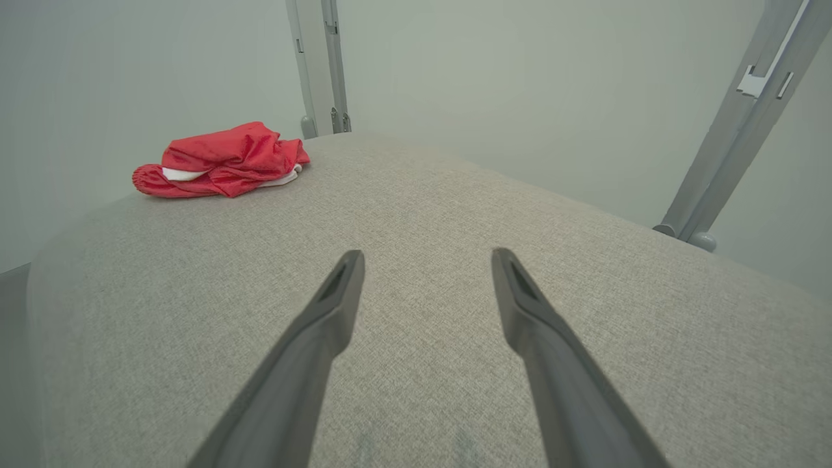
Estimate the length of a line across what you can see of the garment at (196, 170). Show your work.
Real size ≈ 19.5 cm
Endpoints: (134, 185), (302, 145)
Size in pixels = sqrt((302 - 134)^2 + (185 - 145)^2) = 173 px
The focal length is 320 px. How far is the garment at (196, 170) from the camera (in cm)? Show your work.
Depth = focal length * real size / size in pixels = 320 * 19.5 / 173 = 36.1 cm
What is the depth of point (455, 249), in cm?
27.9
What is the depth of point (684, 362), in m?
0.190
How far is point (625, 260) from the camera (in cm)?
27.2
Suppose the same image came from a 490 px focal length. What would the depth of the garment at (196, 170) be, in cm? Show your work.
Depth = focal length * real size / size in pixels = 490 * 19.5 / 173 = 55.2 cm
